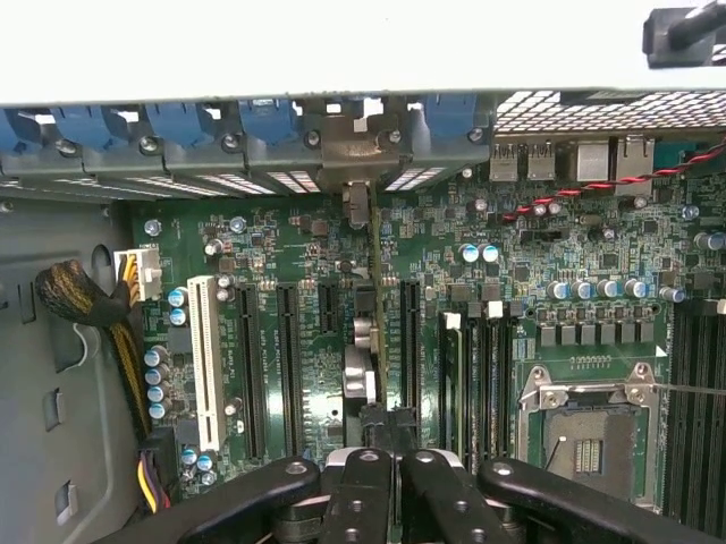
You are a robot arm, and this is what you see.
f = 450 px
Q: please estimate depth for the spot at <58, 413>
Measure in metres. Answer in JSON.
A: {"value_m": 0.170}
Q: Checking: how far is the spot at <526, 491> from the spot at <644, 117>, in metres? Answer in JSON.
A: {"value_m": 0.146}
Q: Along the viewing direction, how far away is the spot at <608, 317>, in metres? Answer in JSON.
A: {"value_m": 0.231}
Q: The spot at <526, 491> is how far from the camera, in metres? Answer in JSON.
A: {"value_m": 0.091}
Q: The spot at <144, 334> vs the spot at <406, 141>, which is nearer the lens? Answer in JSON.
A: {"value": "spot at <406, 141>"}
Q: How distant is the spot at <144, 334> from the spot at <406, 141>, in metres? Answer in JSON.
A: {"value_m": 0.177}
